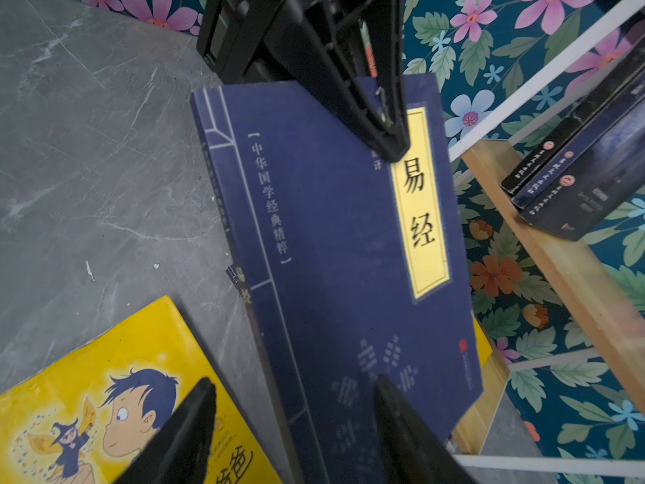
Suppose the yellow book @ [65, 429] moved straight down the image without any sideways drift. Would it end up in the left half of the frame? yes
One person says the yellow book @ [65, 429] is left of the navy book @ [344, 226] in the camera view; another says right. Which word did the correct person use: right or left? left
